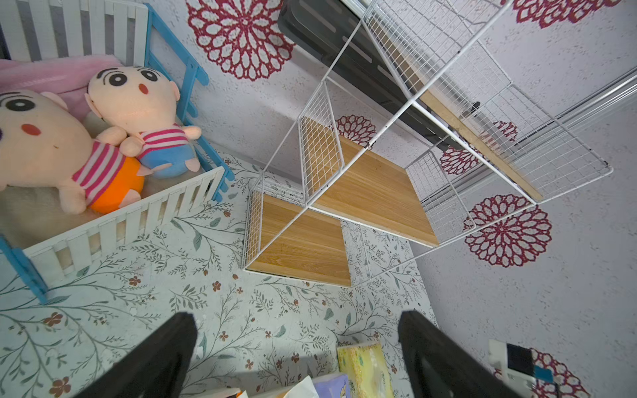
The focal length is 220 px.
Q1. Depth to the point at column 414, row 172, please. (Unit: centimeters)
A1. about 73.9 centimetres

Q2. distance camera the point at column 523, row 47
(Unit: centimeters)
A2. about 46.7 centimetres

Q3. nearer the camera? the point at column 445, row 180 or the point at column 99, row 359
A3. the point at column 99, row 359

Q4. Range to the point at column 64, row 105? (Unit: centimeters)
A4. about 29.9 centimetres

